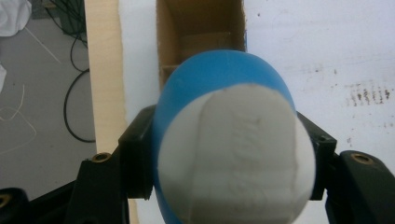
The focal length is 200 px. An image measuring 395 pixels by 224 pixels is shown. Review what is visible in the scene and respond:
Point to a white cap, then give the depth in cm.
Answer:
(235, 156), 5.8 cm

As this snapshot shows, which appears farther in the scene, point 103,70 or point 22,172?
point 22,172

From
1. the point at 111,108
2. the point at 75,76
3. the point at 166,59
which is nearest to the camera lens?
the point at 166,59

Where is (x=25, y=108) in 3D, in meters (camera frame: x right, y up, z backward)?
(-1.039, 0.021, -1.210)

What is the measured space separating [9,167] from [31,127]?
28.7 cm

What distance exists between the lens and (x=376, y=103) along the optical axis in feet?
1.164

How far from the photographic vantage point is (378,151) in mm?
354

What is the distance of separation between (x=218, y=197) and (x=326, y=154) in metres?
0.049

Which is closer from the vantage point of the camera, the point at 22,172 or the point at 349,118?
the point at 349,118

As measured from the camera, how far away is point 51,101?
118.7cm

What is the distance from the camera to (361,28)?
0.359 meters

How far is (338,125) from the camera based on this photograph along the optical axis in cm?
36.2

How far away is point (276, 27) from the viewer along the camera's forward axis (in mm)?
376

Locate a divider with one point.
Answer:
[200,39]

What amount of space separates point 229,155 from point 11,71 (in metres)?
1.649

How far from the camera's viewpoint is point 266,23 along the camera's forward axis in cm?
37.8

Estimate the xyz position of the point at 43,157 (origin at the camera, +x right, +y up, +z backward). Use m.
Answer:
(-0.922, -0.269, -1.197)

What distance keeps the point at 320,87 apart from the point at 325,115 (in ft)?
0.169

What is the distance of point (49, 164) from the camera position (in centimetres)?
119.3
